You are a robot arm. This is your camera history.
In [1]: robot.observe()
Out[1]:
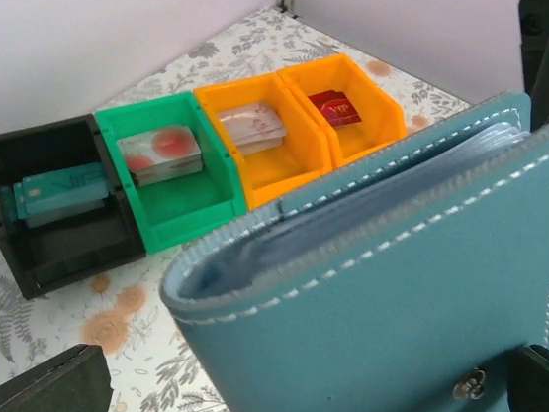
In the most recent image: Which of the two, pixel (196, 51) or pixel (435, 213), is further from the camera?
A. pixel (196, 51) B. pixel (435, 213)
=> A. pixel (196, 51)
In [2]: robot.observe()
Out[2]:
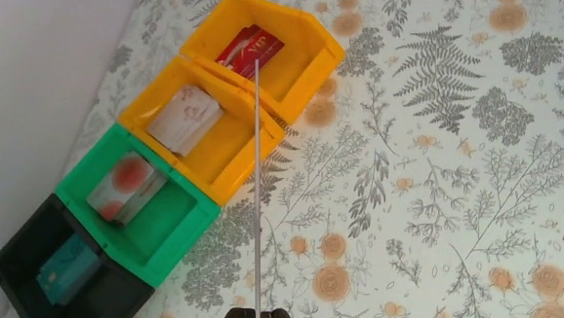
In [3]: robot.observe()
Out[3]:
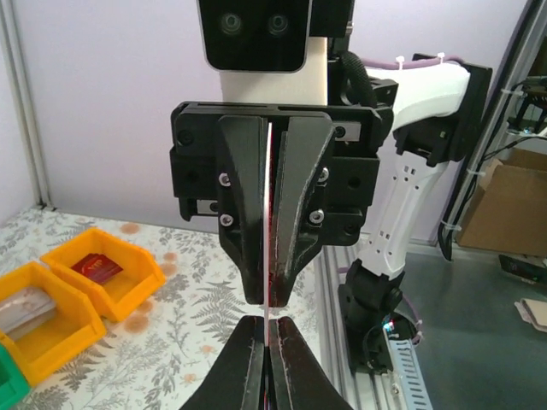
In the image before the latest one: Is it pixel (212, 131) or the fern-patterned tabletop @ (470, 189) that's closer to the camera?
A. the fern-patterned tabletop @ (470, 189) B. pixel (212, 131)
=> A. the fern-patterned tabletop @ (470, 189)
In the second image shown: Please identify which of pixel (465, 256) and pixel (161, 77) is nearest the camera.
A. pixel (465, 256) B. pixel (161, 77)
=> A. pixel (465, 256)
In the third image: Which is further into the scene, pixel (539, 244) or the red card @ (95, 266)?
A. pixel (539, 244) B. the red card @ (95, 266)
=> A. pixel (539, 244)
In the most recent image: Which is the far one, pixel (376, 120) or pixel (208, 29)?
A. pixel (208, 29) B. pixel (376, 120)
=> B. pixel (376, 120)
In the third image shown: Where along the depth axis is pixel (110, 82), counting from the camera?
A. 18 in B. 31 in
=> B. 31 in
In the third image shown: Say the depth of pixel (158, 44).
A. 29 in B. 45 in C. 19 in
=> A. 29 in
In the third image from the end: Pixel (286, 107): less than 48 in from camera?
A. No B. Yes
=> B. Yes
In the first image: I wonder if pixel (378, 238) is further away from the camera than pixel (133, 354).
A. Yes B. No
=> B. No
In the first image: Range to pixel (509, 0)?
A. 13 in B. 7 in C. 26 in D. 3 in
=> C. 26 in
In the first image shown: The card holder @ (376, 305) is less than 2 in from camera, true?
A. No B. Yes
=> A. No
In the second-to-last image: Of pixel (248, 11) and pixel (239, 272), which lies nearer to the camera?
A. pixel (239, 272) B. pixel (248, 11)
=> A. pixel (239, 272)
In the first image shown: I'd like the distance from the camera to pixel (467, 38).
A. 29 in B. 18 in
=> A. 29 in
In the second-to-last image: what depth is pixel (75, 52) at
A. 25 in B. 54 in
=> A. 25 in
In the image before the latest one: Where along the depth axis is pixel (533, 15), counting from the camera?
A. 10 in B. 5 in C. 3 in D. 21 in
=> D. 21 in
